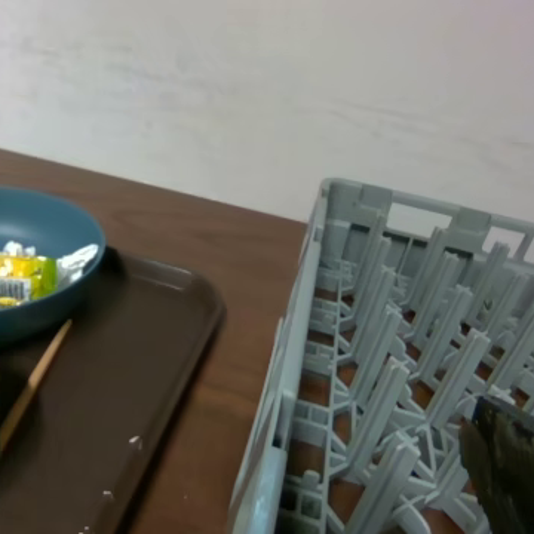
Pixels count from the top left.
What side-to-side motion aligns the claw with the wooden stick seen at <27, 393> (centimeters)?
Left 12.6 cm
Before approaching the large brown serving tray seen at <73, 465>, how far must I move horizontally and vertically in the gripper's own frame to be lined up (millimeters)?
Left 85 mm; down 146 mm
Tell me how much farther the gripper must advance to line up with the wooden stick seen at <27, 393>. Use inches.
6.8 in
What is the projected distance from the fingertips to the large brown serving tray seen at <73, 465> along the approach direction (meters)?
0.128 m
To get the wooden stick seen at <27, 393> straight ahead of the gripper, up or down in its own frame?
Down
